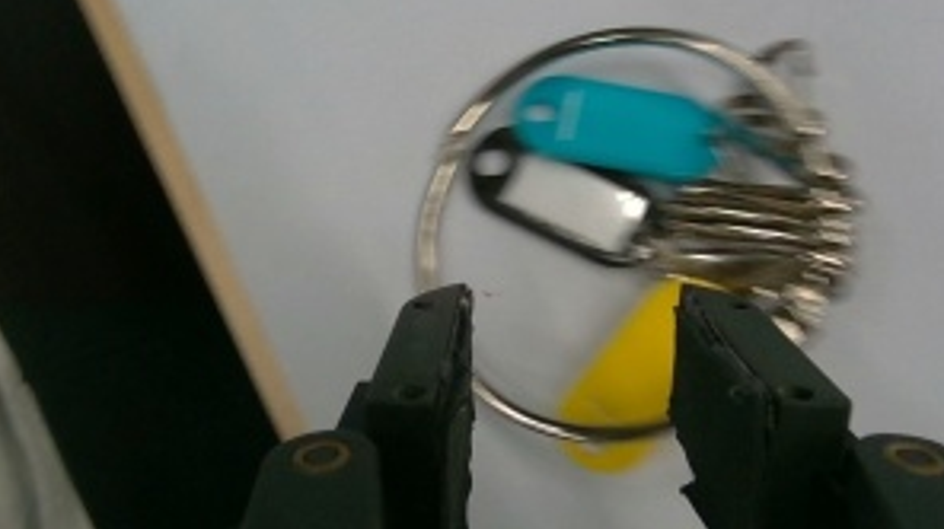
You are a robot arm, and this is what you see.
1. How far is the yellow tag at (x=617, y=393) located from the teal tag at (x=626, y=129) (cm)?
Approximately 6.0 cm
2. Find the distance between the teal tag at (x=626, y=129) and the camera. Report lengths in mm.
Approximately 158 mm
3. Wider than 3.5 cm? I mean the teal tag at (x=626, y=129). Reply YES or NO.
NO
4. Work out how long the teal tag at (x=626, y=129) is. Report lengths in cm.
Approximately 4.5 cm
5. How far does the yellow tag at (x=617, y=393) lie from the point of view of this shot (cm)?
Approximately 15.1 cm
